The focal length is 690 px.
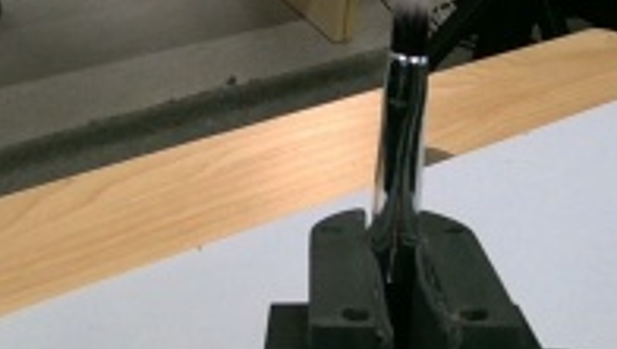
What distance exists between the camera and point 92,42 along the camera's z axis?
5.428 ft

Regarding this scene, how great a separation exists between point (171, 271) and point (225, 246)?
0.090 feet

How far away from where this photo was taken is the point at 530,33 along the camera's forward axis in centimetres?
146.5

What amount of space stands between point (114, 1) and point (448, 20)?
0.878 m

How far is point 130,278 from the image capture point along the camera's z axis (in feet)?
0.950

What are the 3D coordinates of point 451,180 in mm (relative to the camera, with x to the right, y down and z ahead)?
(75, 4, 356)

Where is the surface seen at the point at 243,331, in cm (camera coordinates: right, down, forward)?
(-2.6, 6.4, 27.2)

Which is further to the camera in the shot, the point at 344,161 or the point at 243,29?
the point at 243,29

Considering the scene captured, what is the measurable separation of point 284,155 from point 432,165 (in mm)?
85

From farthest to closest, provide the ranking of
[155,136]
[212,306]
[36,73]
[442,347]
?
1. [36,73]
2. [155,136]
3. [212,306]
4. [442,347]

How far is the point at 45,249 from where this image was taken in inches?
12.86

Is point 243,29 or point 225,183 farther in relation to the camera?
point 243,29

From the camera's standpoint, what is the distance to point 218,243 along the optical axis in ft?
1.015

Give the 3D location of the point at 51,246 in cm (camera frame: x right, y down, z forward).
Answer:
(-12.4, 3.5, 32.9)

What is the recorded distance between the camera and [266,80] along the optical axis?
158.3 centimetres

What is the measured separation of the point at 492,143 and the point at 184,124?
109.0 cm

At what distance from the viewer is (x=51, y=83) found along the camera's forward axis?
1515 millimetres

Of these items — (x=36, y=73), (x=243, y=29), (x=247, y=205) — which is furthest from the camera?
(x=243, y=29)

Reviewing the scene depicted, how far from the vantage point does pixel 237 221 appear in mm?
351

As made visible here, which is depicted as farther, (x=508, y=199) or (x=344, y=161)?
(x=344, y=161)

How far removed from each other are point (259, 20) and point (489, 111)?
1414mm

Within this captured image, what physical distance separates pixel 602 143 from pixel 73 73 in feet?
4.474

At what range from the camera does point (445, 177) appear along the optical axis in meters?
0.357
